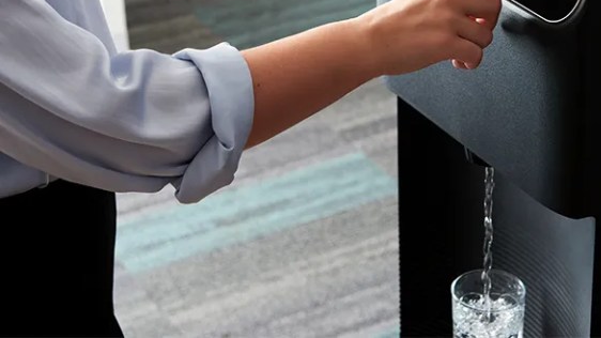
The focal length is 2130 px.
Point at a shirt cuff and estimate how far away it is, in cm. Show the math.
Pixel: (224, 120)
Opposite edges: (206, 195), (230, 45)
Apparent span = √((230 - 206)² + (195 - 45)²) = 152 px
True span ≈ 15.0 cm
Distance = focal length × true span / apparent span = 2130 × 15.0 / 152 = 210.2 cm
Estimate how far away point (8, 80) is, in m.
2.024
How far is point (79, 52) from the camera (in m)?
2.058
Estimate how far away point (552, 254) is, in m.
2.479
